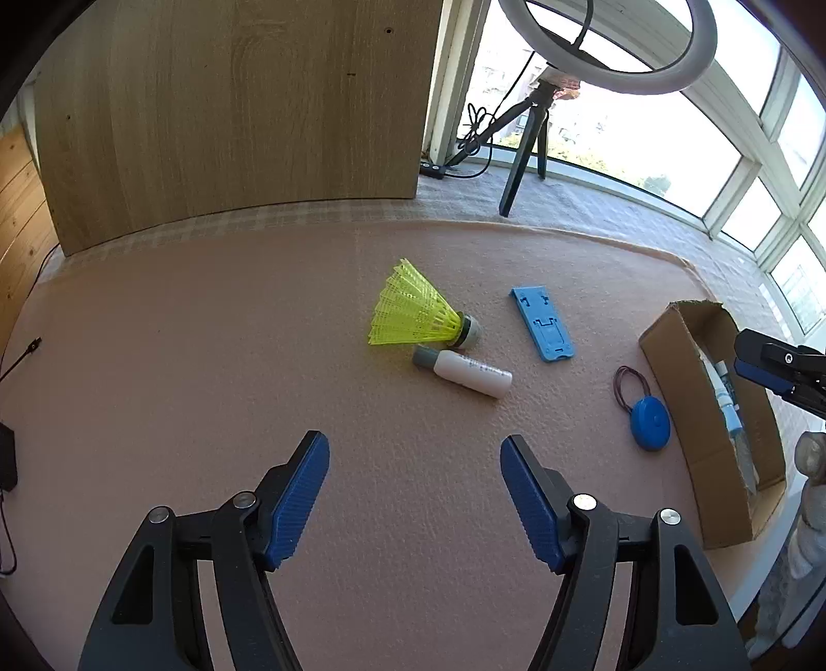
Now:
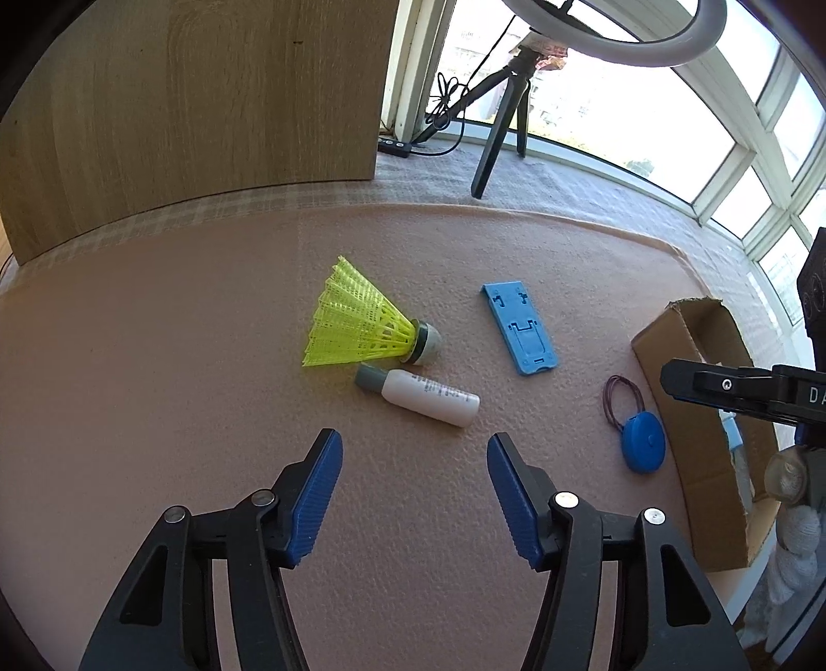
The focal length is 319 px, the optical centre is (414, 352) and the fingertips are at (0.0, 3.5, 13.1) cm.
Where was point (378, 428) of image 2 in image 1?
[430, 397]
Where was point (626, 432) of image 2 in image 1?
[634, 414]
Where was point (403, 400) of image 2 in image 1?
[452, 375]
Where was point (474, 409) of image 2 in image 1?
[508, 383]
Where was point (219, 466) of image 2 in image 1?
[290, 428]
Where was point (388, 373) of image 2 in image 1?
[440, 352]
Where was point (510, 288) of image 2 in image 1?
[534, 291]
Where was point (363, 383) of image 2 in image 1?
[418, 361]
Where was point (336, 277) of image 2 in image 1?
[398, 274]
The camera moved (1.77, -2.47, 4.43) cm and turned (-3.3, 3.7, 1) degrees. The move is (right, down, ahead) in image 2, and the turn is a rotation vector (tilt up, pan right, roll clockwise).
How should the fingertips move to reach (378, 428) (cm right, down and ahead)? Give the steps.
In image 1: (430, 397)
Lens distortion: small
Without the rotation = (430, 397) rotated by (3.3, -3.7, -1) degrees = (410, 378)
Disparity in y = 378 - 428 = -50 px
Pixels from centre = 378 - 352 = 26 px
Depth = (focal length * move down - pixels from centre * move ahead) / disparity = (319 * (-2.47) - 26 * 4.43) / (-50) = (-787.93 - 115.18) / (-50) = -903.11 / (-50) = 18.1 cm
Right of the camera = (x - centre x) * depth / focal length = (378 - 414) * 18.1 / 319 = -2.0 cm
Down from the camera = (y - centre y) * depth / focal length = (428 - 352) * 18.1 / 319 = 4.3 cm
From the fingertips = (right, down, depth) - fingertips = (-2.0, 4.3, 18.1) - (0.0, 3.5, 13.1) = (-2.0, 0.8, 5.0) cm
Would closing now pinch that exact spot? no
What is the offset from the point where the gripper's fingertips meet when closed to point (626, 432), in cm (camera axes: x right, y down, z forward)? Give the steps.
In image 1: (634, 414)
Lens distortion: too large to triangulate
Depth by eye: about 19.8 cm
Right of the camera: about 16.1 cm
Down from the camera: about 6.1 cm
From the fingertips = (right, down, depth) - fingertips = (16.1, 6.1, 19.8) - (0.0, 3.5, 13.1) = (16.1, 2.6, 6.7) cm
Would closing now pinch that exact spot? no
